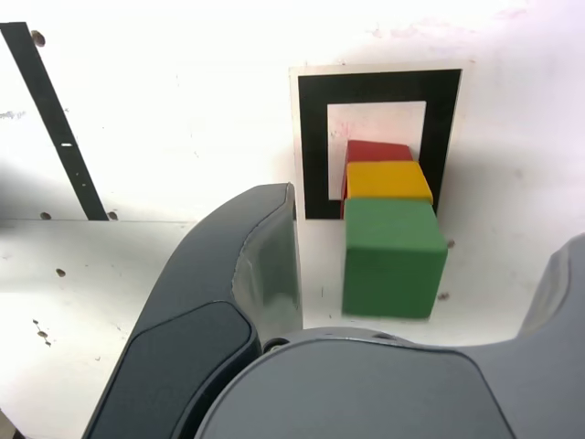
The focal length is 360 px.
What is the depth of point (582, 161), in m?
0.23
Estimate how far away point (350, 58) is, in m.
0.21
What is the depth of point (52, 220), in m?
0.31
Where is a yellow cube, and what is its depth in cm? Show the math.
Location: (370, 178)
Opposite edges: (348, 177), (426, 182)
Span in pixels = sqrt((426 - 348)^2 + (182 - 177)^2) = 78 px
True span ≈ 4.0 cm
Distance = focal length * true span / span in pixels = 360 * 4.0 / 78 = 18.5 cm
